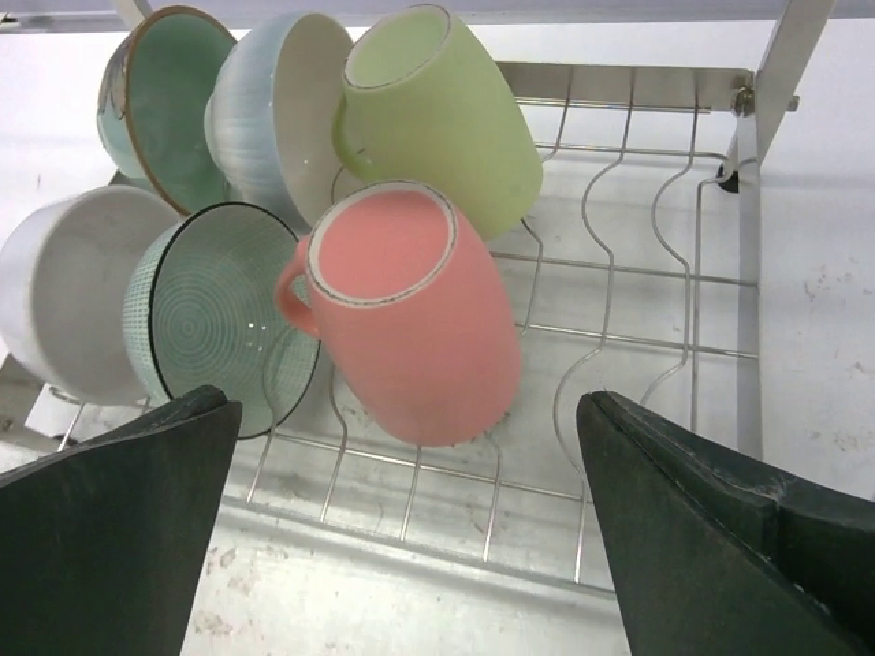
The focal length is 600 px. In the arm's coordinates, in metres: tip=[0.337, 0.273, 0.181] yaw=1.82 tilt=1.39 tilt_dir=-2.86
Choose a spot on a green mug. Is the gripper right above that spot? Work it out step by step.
Green mug: at (431, 112)
Where the gripper would land: (468, 532)
Error right in the image ≈ 0.002 m
Error up in the image ≈ 0.157 m
Image right, in the arm's axes = (cos(yaw), sin(yaw)) = (cos(1.82), sin(1.82)) = (-0.247, 0.969)
Image up, in the arm's axes = (-sin(yaw), cos(yaw)) = (-0.969, -0.247)
Move = error right · image right + error up · image up = 0.002 · (-0.247, 0.969) + 0.157 · (-0.969, -0.247) = (-0.153, -0.037) m
New position = tip + move = (0.337, 0.273) + (-0.153, -0.037) = (0.184, 0.236) m
Length of the move = √((-0.153)² + (-0.037)²) = 0.157 m
Lined up (within 0.02 m)? 0.157 ≥ 0.02, so no
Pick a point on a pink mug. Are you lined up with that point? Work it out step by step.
Pink mug: at (406, 315)
Where the gripper would land: (468, 532)
Error right in the image ≈ -0.006 m
Error up in the image ≈ 0.046 m
Image right, in the arm's axes = (cos(yaw), sin(yaw)) = (cos(1.82), sin(1.82)) = (-0.247, 0.969)
Image up, in the arm's axes = (-sin(yaw), cos(yaw)) = (-0.969, -0.247)
Move = error right · image right + error up · image up = -0.006 · (-0.247, 0.969) + 0.046 · (-0.969, -0.247) = (-0.043, -0.017) m
New position = tip + move = (0.337, 0.273) + (-0.043, -0.017) = (0.294, 0.256) m
Length of the move = √((-0.043)² + (-0.017)²) = 0.046 m
Lined up (within 0.02 m)? 0.046 ≥ 0.02, so no
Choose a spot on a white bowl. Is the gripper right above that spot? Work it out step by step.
White bowl: at (73, 252)
Where the gripper would land: (468, 532)
Error right in the image ≈ -0.161 m
Error up in the image ≈ 0.101 m
Image right, in the arm's axes = (cos(yaw), sin(yaw)) = (cos(1.82), sin(1.82)) = (-0.247, 0.969)
Image up, in the arm's axes = (-sin(yaw), cos(yaw)) = (-0.969, -0.247)
Move = error right · image right + error up · image up = -0.161 · (-0.247, 0.969) + 0.101 · (-0.969, -0.247) = (-0.058, -0.181) m
New position = tip + move = (0.337, 0.273) + (-0.058, -0.181) = (0.279, 0.092) m
Length of the move = √((-0.058)² + (-0.181)²) = 0.190 m
Lined up (within 0.02 m)? 0.190 ≥ 0.02, so no
